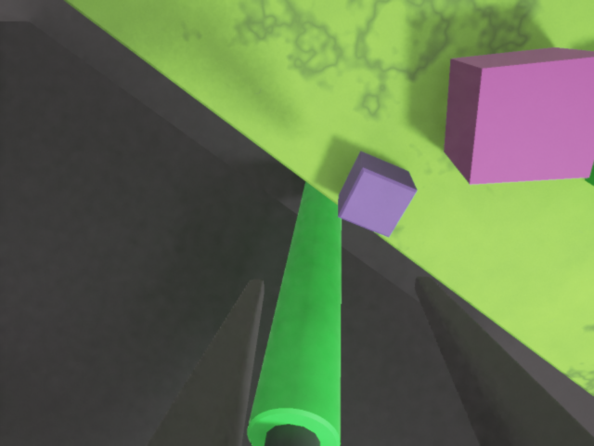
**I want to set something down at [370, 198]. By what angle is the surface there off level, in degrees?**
0 degrees

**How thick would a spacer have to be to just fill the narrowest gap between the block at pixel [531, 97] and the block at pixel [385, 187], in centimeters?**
2 centimeters

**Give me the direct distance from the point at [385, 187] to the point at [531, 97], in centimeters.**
8 centimeters

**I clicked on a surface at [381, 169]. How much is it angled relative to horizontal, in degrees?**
90 degrees

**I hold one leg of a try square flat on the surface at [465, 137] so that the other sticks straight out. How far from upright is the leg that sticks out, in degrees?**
90 degrees

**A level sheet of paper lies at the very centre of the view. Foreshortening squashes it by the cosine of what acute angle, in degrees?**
29 degrees

